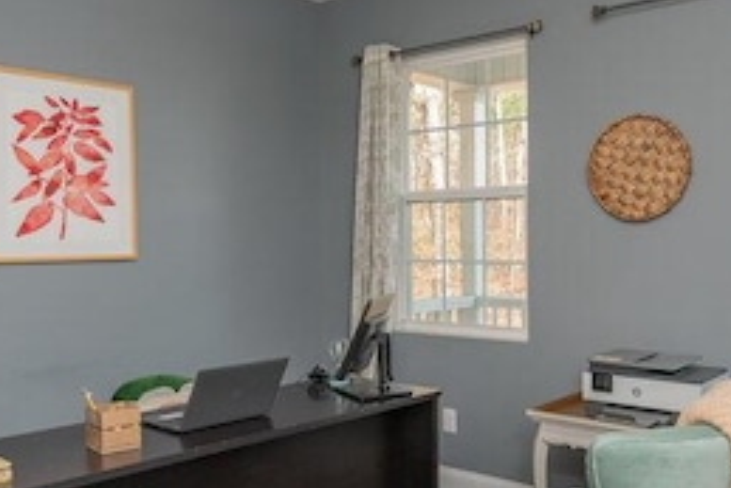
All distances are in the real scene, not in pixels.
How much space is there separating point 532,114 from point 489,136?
34 centimetres

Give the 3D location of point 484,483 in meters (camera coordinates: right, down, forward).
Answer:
(0.60, 1.19, 4.00)

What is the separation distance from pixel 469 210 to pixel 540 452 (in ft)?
4.85

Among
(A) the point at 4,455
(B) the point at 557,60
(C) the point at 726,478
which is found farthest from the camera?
(B) the point at 557,60

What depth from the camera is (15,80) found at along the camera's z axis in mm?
3467

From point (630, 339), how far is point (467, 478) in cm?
116

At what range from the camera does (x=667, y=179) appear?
3330 mm

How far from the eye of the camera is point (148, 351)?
3915 mm

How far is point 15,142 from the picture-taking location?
3468mm

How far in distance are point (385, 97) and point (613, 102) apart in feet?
4.17

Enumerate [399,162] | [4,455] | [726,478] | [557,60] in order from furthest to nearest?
1. [399,162]
2. [557,60]
3. [4,455]
4. [726,478]

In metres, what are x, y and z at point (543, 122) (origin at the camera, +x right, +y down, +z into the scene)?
(0.85, -0.57, 3.78)

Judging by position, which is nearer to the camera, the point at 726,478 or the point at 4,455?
the point at 726,478

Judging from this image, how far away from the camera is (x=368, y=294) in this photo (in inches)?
172

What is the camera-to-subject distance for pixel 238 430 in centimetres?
253

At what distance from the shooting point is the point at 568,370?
3.69 m

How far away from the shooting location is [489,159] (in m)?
4.11

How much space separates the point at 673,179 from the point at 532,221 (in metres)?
0.73

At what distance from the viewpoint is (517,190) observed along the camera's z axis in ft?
12.9

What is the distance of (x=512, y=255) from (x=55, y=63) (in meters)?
2.28

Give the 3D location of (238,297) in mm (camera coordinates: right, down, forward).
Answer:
(-655, 282, 4325)

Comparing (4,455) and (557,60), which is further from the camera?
(557,60)
